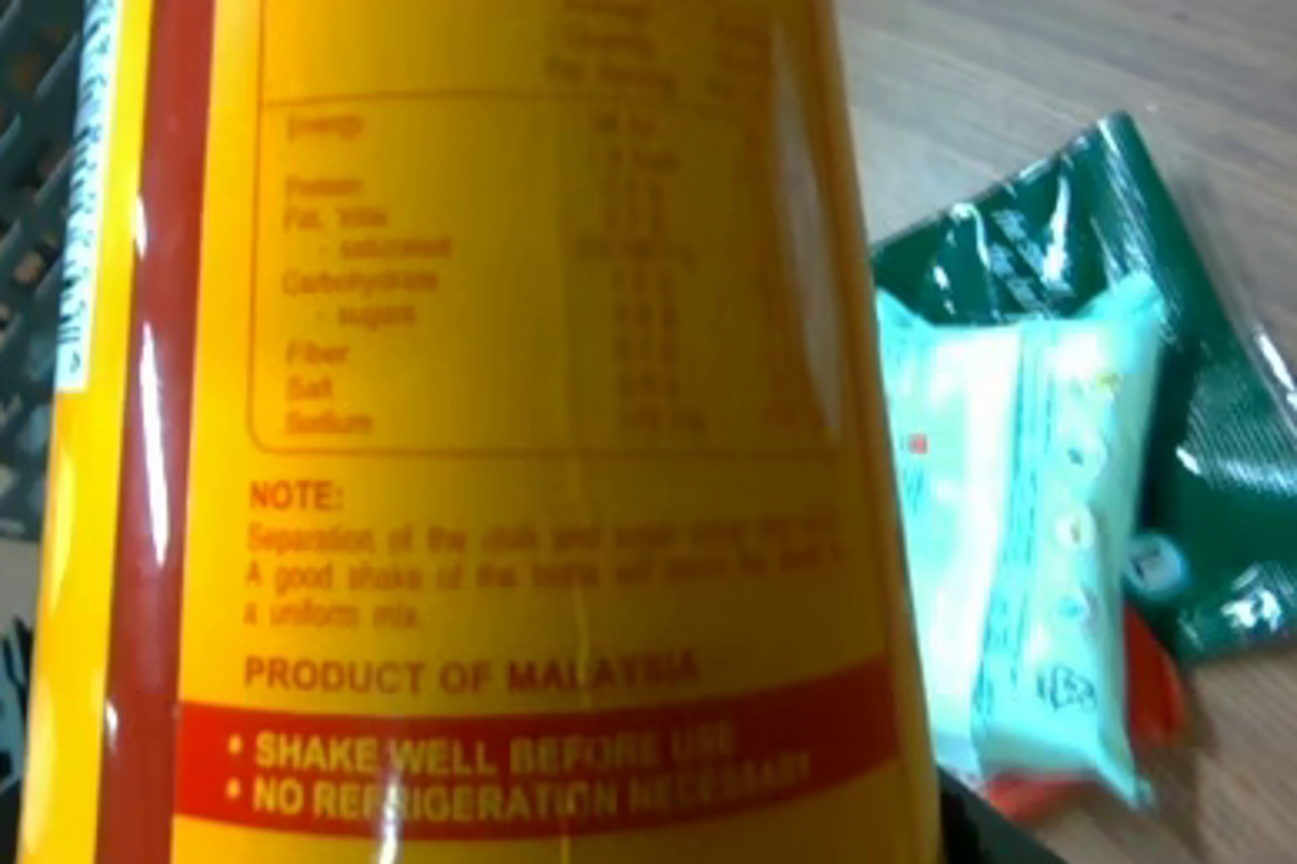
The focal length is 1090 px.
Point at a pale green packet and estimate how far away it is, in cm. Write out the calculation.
Location: (1018, 398)
Edges: (1020, 325), (1020, 772)
Span in pixels = 772 − 325 = 447 px
Physical span ≈ 10.8 cm
Distance from the camera = focal length × physical span / span in pixels = 1090 × 10.8 / 447 = 26.3 cm
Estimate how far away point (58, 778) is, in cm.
6.7
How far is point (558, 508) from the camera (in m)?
0.063
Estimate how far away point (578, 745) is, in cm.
6.1
